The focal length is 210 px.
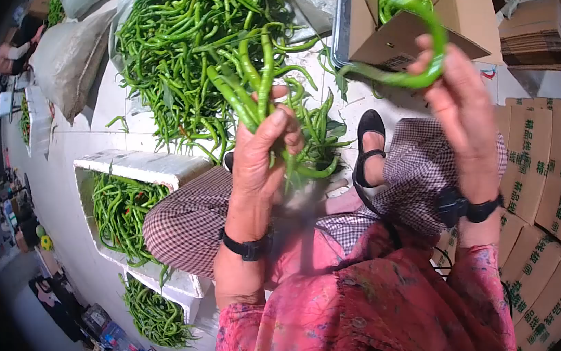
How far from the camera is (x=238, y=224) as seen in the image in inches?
11.00

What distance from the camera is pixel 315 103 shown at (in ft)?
1.997

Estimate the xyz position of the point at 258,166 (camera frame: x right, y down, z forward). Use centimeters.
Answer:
(-2.5, -1.0, 23.6)

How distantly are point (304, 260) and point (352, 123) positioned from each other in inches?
17.54

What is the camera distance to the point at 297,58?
1.887 feet

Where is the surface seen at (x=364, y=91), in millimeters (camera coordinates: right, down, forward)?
(259, -261, 582)

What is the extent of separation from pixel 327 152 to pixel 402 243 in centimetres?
38.5

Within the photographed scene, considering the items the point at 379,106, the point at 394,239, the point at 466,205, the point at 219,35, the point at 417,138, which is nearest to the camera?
the point at 466,205

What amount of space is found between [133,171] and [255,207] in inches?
16.73

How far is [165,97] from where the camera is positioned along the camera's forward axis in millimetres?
561

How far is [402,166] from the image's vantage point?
411mm

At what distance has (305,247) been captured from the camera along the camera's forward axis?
0.369 meters

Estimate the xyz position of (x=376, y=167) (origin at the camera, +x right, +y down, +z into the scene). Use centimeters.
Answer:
(26.1, -2.0, 53.1)

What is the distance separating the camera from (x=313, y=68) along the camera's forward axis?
0.578 m

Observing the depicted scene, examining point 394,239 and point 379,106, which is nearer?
point 394,239

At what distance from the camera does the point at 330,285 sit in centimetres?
24.9

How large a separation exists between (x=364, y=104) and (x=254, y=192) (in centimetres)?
50.1

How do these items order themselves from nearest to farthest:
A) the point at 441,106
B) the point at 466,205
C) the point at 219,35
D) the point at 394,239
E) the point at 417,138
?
the point at 441,106
the point at 466,205
the point at 394,239
the point at 417,138
the point at 219,35

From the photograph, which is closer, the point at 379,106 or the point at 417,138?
the point at 417,138

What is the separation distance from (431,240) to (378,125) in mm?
375

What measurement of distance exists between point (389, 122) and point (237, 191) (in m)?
0.550

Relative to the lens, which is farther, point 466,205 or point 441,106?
point 466,205

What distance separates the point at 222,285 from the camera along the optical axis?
29.7 centimetres
